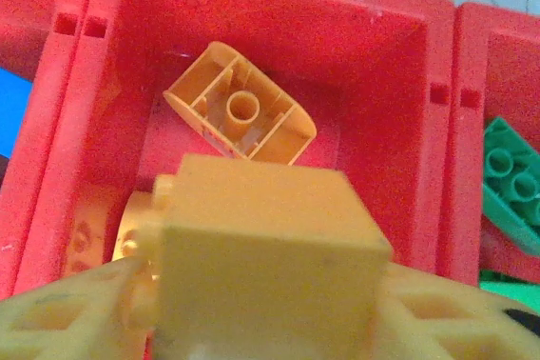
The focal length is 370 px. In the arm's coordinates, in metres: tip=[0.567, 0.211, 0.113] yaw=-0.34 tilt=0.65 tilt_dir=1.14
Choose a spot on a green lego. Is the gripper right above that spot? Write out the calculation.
Green lego: at (511, 178)
Spot straight below the gripper: (243, 272)
Error right in the picture ≈ 0.133 m
Error up in the picture ≈ 0.027 m
Picture right, in the arm's axes = (cos(yaw), sin(yaw)) = (cos(-0.34), sin(-0.34)) = (0.943, -0.333)
Picture up, in the arm's axes = (-sin(yaw), cos(yaw)) = (0.333, 0.943)
Move = error right * picture right + error up * picture up = 0.133 * (0.943, -0.333) + 0.027 * (0.333, 0.943) = (0.134, -0.019) m
Target = tip + move = (0.567, 0.211) + (0.134, -0.019) = (0.701, 0.192) m
Distance to move = sqrt(0.134^2 + (-0.019)^2) = 0.135 m
Lined up (within 0.02 m)? 0.135 >= 0.02, so no
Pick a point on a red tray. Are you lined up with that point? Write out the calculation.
Red tray: at (359, 50)
Spot straight below the gripper: (243, 272)
Error right in the picture ≈ 0.053 m
Error up in the picture ≈ 0.078 m
Picture right, in the arm's axes = (cos(yaw), sin(yaw)) = (cos(-0.34), sin(-0.34)) = (0.943, -0.333)
Picture up, in the arm's axes = (-sin(yaw), cos(yaw)) = (0.333, 0.943)
Move = error right * picture right + error up * picture up = 0.053 * (0.943, -0.333) + 0.078 * (0.333, 0.943) = (0.076, 0.056) m
Target = tip + move = (0.567, 0.211) + (0.076, 0.056) = (0.643, 0.267) m
Distance to move = sqrt(0.076^2 + 0.056^2) = 0.094 m
Lined up (within 0.02 m)? 0.094 >= 0.02, so no
